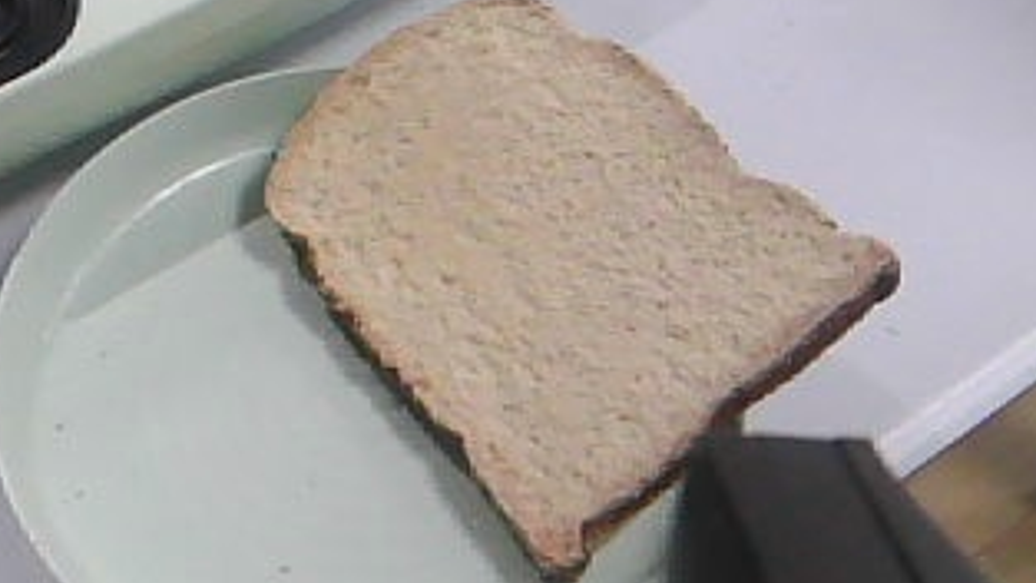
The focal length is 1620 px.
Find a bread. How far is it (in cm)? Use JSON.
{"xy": [527, 230], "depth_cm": 40.6}
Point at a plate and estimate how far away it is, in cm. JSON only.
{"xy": [220, 478], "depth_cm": 39.2}
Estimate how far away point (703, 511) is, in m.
0.107
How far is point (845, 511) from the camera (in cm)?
10.0
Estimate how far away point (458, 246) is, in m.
0.409
